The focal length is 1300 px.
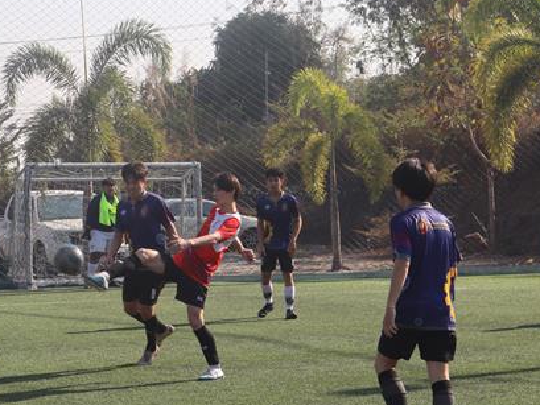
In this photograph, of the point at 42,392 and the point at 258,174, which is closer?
the point at 42,392

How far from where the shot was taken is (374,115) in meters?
36.6

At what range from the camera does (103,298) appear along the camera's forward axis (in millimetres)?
20453

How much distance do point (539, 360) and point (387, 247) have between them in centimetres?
2418

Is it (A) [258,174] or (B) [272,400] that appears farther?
(A) [258,174]

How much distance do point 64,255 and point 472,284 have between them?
8.67 metres

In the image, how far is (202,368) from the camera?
10915 millimetres

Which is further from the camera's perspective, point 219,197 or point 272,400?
point 219,197

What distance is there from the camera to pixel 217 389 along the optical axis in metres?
9.55

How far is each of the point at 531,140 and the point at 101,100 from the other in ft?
38.9

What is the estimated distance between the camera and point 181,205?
2703 cm

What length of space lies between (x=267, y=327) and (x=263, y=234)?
2.63 m

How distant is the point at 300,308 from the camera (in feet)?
56.9

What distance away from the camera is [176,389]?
9.64 meters

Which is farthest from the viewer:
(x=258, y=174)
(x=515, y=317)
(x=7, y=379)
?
(x=258, y=174)

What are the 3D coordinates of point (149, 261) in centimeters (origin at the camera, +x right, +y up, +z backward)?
(-97, -48, -1053)

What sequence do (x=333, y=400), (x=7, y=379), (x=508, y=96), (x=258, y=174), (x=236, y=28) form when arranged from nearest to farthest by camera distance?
1. (x=333, y=400)
2. (x=7, y=379)
3. (x=508, y=96)
4. (x=258, y=174)
5. (x=236, y=28)

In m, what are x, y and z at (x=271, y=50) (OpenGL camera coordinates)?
(0.05, 5.50, -47.11)

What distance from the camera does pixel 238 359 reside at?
11.5 meters

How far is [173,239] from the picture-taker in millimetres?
10657

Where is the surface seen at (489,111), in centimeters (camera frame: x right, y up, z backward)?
(473, 197, -2805)

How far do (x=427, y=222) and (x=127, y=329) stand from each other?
28.4ft

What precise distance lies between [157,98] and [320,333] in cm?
3305
